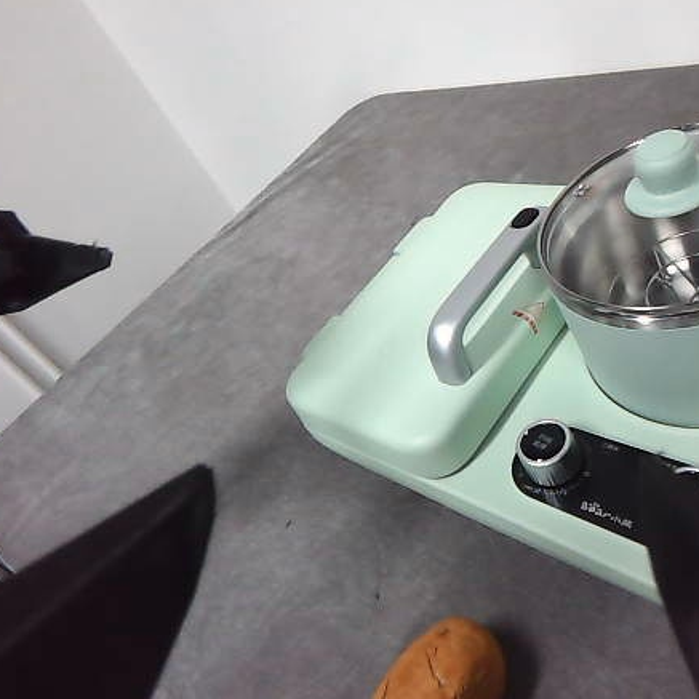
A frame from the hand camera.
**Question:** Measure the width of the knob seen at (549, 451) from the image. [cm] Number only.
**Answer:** 3.2

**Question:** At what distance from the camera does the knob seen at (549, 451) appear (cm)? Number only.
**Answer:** 40.1

